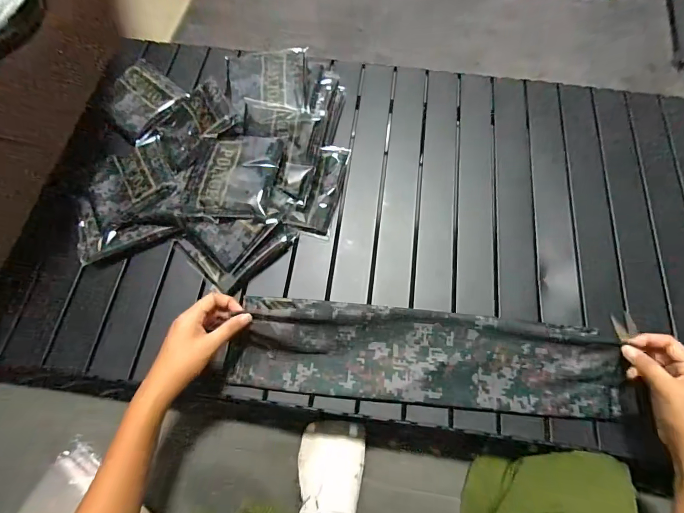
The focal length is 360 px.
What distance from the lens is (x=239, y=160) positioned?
50.4 cm

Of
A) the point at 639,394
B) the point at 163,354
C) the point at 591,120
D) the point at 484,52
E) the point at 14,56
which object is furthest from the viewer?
the point at 484,52

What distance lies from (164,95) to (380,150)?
375mm

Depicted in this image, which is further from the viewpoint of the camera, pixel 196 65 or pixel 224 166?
pixel 196 65

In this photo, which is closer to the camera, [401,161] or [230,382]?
[230,382]

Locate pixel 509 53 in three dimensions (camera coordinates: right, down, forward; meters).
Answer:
(0.564, -0.682, 1.200)

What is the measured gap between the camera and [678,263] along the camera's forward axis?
0.516 m

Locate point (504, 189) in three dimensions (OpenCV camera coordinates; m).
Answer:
(0.256, -0.105, 0.562)

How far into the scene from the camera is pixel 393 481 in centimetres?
48.3

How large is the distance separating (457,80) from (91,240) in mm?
648

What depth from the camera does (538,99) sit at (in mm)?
626

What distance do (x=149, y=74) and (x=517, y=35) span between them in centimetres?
117.3

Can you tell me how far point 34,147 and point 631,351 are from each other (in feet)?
2.786

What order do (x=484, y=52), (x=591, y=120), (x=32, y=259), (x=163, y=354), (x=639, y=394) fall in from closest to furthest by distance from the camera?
1. (x=163, y=354)
2. (x=639, y=394)
3. (x=32, y=259)
4. (x=591, y=120)
5. (x=484, y=52)

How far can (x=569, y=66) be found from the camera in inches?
49.16

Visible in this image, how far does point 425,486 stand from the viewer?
0.473m

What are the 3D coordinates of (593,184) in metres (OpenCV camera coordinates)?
(0.397, -0.114, 0.563)

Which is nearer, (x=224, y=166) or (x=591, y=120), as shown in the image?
(x=224, y=166)

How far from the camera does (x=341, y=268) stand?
0.514 metres

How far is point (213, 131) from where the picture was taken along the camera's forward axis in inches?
20.38

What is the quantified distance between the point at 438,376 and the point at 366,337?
0.337 feet

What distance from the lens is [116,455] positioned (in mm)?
330

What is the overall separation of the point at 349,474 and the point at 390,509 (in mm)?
69
